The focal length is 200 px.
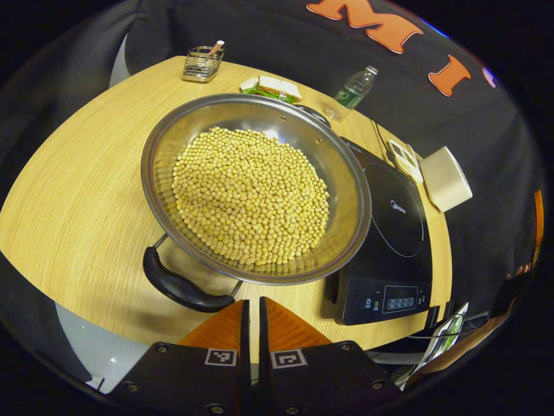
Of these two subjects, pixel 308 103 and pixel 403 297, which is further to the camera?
pixel 308 103

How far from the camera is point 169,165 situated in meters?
0.184

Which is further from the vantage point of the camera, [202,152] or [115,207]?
[202,152]

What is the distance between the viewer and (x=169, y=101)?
256 millimetres

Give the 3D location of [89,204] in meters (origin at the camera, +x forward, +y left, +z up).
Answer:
(0.135, 0.198, 0.006)

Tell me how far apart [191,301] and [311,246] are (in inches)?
5.61

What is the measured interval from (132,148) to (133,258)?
6.35 inches

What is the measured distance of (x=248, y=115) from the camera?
25.3 centimetres

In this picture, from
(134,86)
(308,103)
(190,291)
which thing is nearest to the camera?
(190,291)

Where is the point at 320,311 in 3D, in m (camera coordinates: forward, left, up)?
(0.202, -0.057, -0.142)

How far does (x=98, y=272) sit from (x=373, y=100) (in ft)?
3.102

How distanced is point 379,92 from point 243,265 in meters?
0.852

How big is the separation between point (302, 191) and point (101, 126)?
0.321m

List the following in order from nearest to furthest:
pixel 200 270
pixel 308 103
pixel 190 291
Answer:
1. pixel 190 291
2. pixel 200 270
3. pixel 308 103

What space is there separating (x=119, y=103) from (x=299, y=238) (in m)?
0.386

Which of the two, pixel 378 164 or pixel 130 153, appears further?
pixel 378 164

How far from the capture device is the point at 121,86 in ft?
0.735

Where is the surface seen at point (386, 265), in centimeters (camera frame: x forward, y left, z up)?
(23.1, -15.5, -8.9)

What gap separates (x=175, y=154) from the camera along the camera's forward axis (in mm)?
195

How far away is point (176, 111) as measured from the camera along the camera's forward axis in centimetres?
17.5

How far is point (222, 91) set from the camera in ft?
1.084

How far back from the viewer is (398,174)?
365mm

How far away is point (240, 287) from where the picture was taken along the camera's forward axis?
0.593ft
